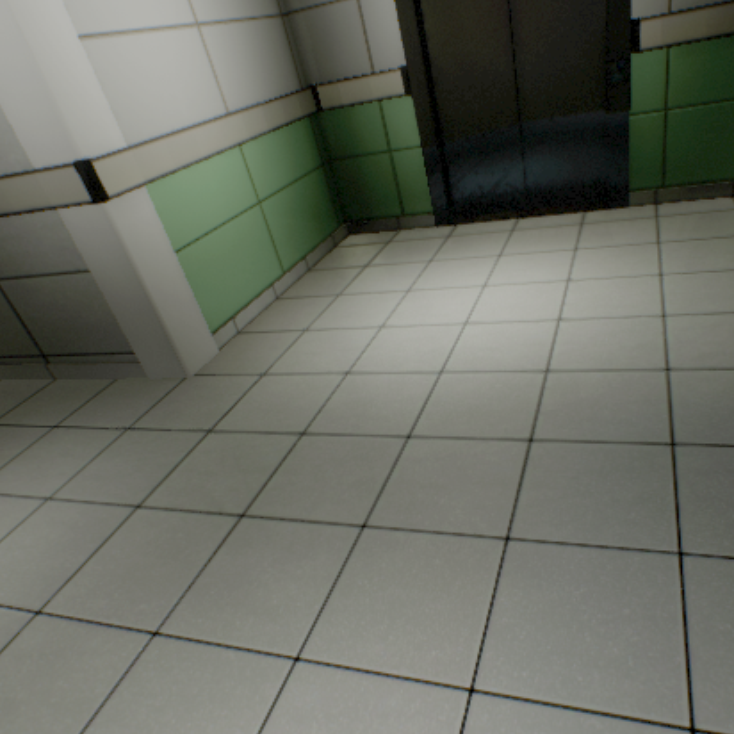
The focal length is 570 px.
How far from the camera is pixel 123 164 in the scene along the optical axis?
2.99 m

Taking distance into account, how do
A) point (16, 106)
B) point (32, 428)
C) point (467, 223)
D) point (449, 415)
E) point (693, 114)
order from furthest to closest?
point (467, 223) > point (693, 114) > point (32, 428) > point (16, 106) > point (449, 415)

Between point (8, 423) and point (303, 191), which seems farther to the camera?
point (303, 191)

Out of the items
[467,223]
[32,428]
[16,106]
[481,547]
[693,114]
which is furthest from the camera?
[467,223]

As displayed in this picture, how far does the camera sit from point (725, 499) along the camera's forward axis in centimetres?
161

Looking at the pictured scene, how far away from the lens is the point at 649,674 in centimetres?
123

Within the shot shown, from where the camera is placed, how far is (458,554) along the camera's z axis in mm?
1712

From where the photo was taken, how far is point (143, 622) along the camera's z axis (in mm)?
1825

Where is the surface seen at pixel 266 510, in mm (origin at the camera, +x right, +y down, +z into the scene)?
(-363, 543, 2148)

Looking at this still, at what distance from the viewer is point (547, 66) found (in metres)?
4.00

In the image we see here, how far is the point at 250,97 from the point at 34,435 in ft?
8.06

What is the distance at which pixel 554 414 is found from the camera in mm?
2201

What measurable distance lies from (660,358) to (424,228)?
2.78 meters

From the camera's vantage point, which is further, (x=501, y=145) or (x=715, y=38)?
(x=501, y=145)

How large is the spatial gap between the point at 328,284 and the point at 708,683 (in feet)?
11.2

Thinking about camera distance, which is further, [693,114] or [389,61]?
[389,61]

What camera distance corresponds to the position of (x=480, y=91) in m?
4.25

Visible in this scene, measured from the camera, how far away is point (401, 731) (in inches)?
50.9

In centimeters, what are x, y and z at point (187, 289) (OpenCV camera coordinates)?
(-97, -41, 336)

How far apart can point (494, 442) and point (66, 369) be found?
278 cm

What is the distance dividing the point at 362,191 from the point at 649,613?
415cm

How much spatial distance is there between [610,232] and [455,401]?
2.10m

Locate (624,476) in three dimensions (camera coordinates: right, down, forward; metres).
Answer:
(0.87, 0.37, 1.81)
